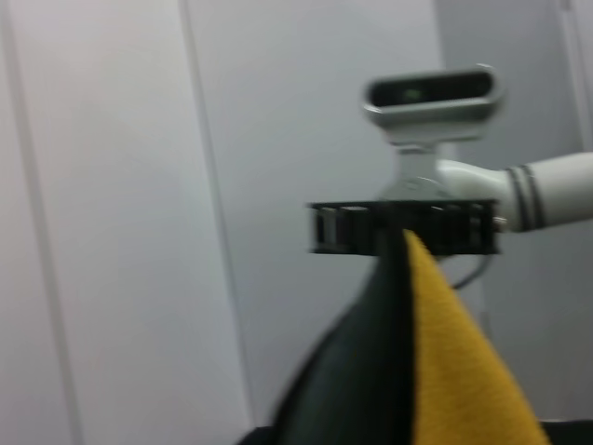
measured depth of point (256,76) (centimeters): 89.1
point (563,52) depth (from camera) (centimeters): 86.0
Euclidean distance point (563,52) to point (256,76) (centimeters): 46.3
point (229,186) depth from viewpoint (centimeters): 91.0
